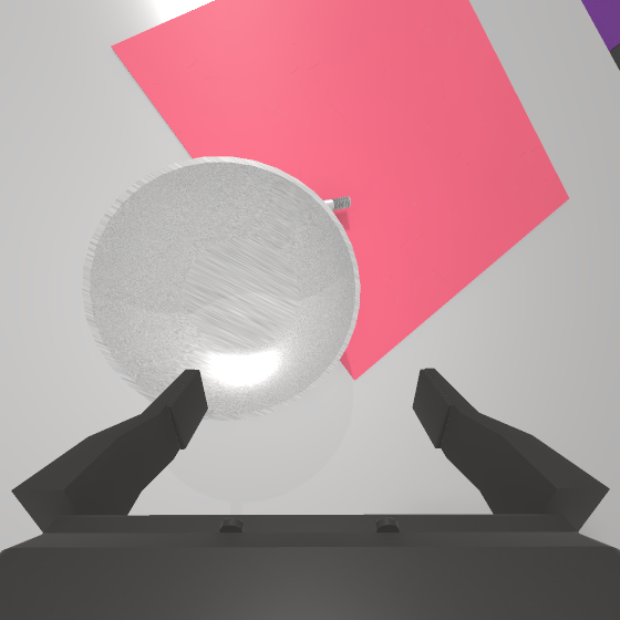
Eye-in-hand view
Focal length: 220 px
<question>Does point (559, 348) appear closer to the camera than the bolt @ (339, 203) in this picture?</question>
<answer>no</answer>
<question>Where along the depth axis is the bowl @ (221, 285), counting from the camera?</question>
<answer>5.8 in</answer>
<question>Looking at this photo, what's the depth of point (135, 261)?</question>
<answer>4.8 in</answer>
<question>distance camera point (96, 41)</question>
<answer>5.4 in</answer>
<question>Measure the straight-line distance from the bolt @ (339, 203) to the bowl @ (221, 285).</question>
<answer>4.0 in</answer>
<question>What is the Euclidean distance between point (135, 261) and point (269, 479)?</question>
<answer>6.7 in</answer>
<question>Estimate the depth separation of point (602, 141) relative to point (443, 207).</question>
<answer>1.4 in</answer>
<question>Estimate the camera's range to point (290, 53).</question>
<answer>6.2 in</answer>
